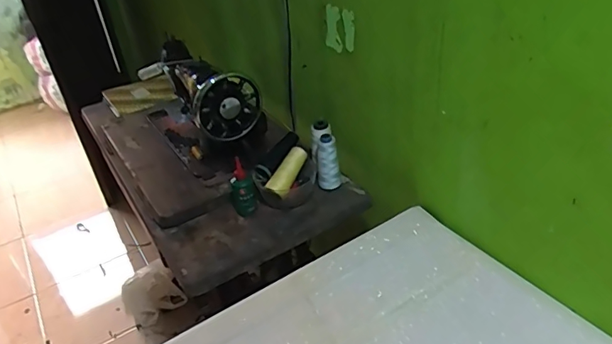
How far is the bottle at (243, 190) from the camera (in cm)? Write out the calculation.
Edge pixels: (237, 156), (246, 216)
Real span ≈ 11.6 cm
Apparent span = √((246 - 237)² + (216 - 156)²) = 61 px
Focal length ≈ 480 px
Distance = focal length · real span / apparent span = 480 · 11.6 / 61 = 91.3 cm
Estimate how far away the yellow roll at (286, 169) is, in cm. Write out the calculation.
Edge pixels: (305, 150), (273, 193)
Real span ≈ 10.2 cm
Apparent span = √((305 - 273)² + (193 - 150)²) = 54 px
Distance = focal length · real span / apparent span = 480 · 10.2 / 54 = 90.7 cm
